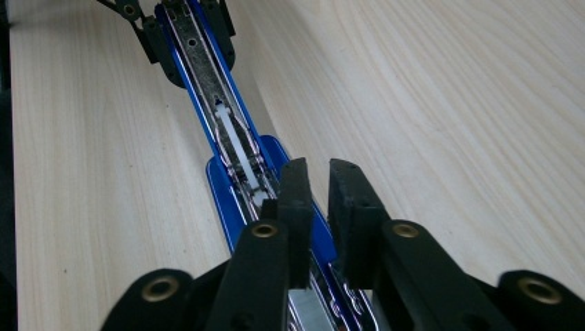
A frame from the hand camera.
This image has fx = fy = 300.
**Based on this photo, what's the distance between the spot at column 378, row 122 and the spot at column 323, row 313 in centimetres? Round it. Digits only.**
12

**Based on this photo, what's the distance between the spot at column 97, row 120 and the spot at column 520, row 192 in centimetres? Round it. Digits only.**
28

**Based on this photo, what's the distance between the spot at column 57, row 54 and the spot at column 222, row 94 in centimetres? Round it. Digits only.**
17

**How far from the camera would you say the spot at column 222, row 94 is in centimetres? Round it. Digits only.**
17

